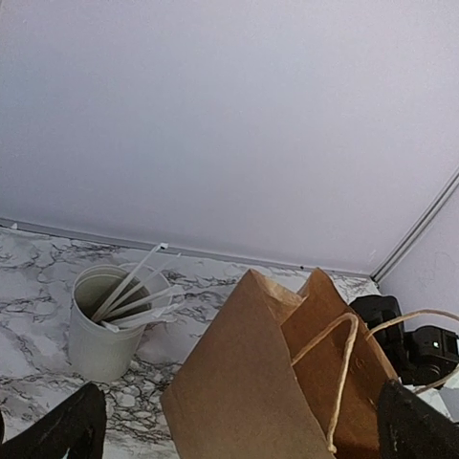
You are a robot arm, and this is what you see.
gripper lateral delta to the lidless white cup (centimetres; use signs: + is right): -18
fingertip plane to the lidless white cup (centimetres): 21
axial distance tip to the brown paper bag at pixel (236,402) (centimetres): 12
